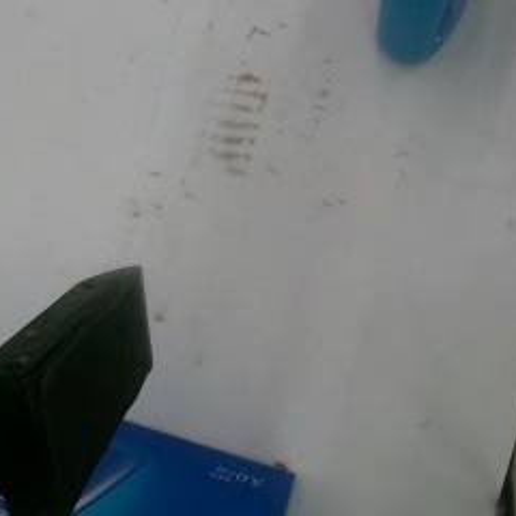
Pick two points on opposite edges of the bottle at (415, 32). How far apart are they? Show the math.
True size: about 4.8 cm
Endpoints: (377, 32), (452, 32)
Size in the image = 452 - 377 = 75 px
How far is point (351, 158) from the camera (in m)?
0.320
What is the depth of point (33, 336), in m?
0.070
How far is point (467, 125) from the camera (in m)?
0.312
